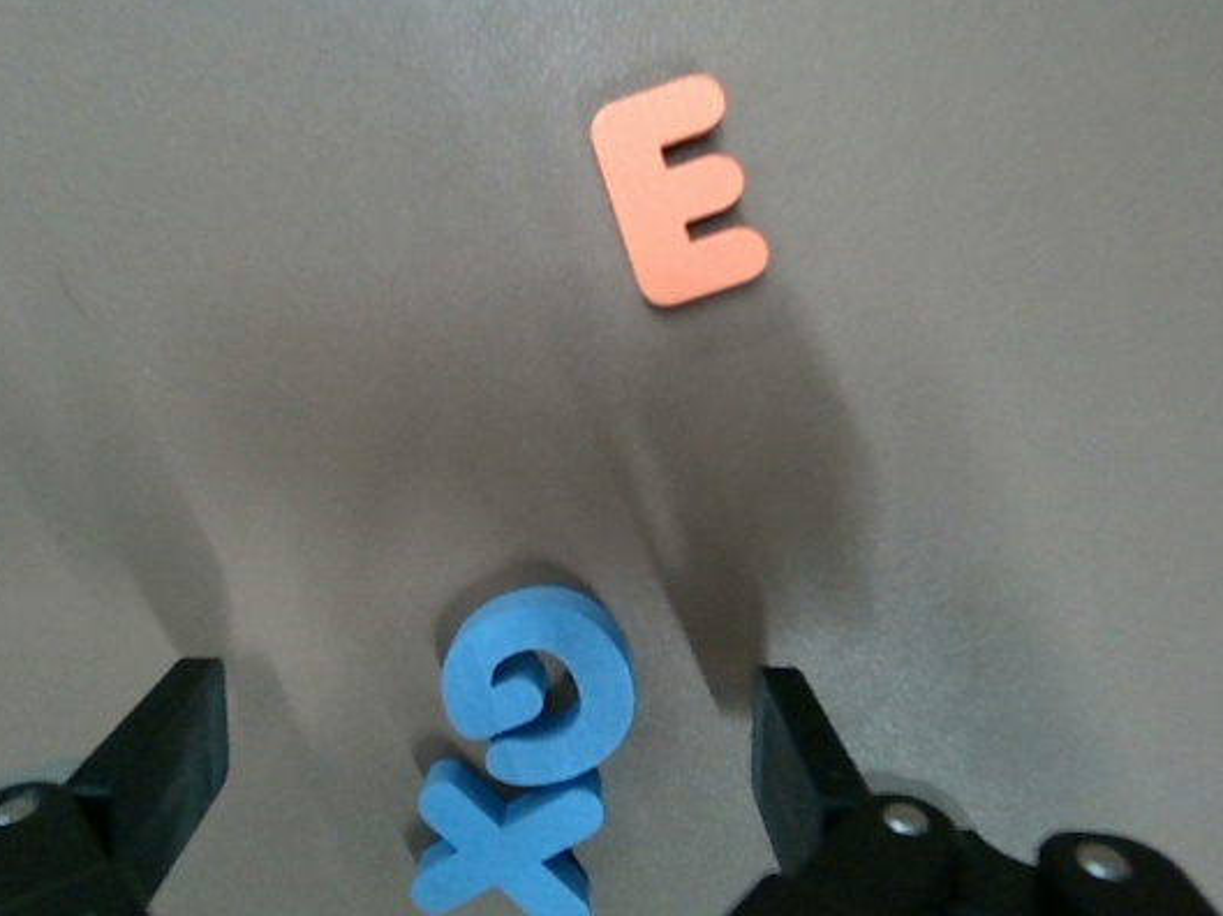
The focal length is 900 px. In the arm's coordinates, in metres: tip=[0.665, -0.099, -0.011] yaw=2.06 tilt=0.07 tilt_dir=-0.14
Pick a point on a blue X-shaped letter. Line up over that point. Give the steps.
Blue X-shaped letter: at (512, 847)
Spot straight below the gripper: (492, 709)
Offset right in the picture: about 0.004 m
Offset up in the picture: about -0.018 m
Picture right, in the arm's axes = (cos(yaw), sin(yaw)) = (cos(2.06), sin(2.06)) = (-0.470, 0.883)
Picture up, in the arm's axes = (-sin(yaw), cos(yaw)) = (-0.883, -0.470)
Move = offset right * picture right + offset up * picture up = 0.004 * (-0.470, 0.883) + (-0.018) * (-0.883, -0.470) = (0.014, 0.012) m
Target = tip + move = (0.665, -0.099) + (0.014, 0.012) = (0.679, -0.087) m
Length of the move = sqrt(0.014^2 + 0.012^2) = 0.018 m
Already lined up (within 0.02 m)? 0.018 < 0.02, so yes
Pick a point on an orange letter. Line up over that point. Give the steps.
Orange letter: at (657, 197)
Spot straight below the gripper: (492, 709)
Offset right in the picture: about 0.028 m
Offset up in the picture: about 0.091 m
Picture right, in the arm's axes = (cos(yaw), sin(yaw)) = (cos(2.06), sin(2.06)) = (-0.470, 0.883)
Picture up, in the arm's axes = (-sin(yaw), cos(yaw)) = (-0.883, -0.470)
Move = offset right * picture right + offset up * picture up = 0.028 * (-0.470, 0.883) + 0.091 * (-0.883, -0.470) = (-0.094, -0.018) m
Target = tip + move = (0.665, -0.099) + (-0.094, -0.018) = (0.571, -0.117) m
Length of the move = sqrt((-0.094)^2 + (-0.018)^2) = 0.096 m
Already lined up (within 0.02 m)? 0.096 >= 0.02, so no
